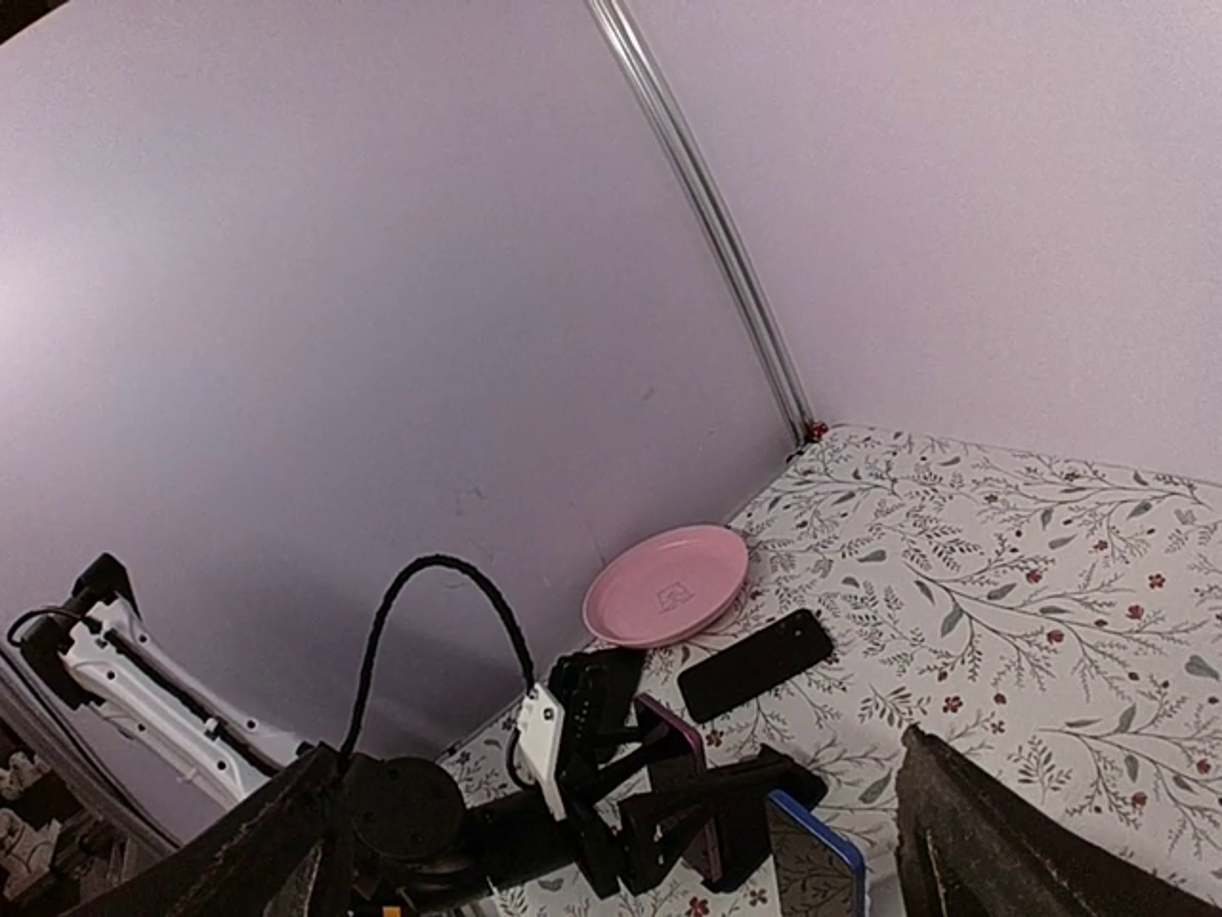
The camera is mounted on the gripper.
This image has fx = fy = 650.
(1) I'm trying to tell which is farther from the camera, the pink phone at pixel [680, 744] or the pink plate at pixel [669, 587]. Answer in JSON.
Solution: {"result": "pink plate"}
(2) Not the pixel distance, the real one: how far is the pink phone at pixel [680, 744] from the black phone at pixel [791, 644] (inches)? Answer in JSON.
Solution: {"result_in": 9.4}
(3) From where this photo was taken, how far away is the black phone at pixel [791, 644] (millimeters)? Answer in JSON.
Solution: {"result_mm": 578}
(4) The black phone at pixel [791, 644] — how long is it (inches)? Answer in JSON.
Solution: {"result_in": 5.7}
